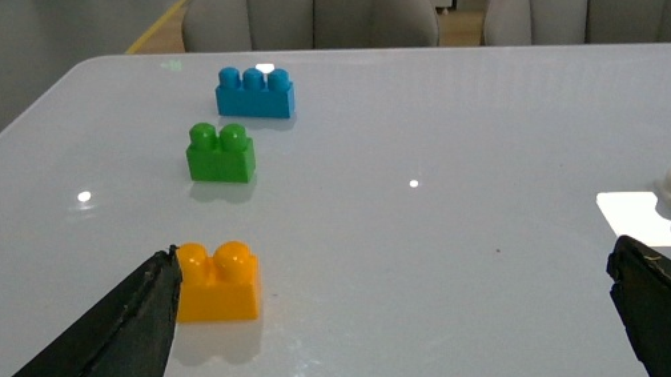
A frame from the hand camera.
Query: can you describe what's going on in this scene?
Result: a few colorful toy building bricks are spread out on the left side of a smooth, pale table, with a white piece partly in view at the right edge. two dark gripper fingers reach in from the bottom corners, and some grey seats are visible behind the table.
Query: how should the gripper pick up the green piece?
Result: close the fingers gently on its opposite sides and lift it straight up.
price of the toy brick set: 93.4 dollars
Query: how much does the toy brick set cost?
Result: the toy brick set costs 93.4 dollars.
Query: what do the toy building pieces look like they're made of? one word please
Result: plastic
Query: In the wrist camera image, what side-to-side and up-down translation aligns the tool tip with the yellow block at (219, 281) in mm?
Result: Centering the claw on the yellow block at (219, 281) means moving it 91 millimeters left and 218 millimeters down.
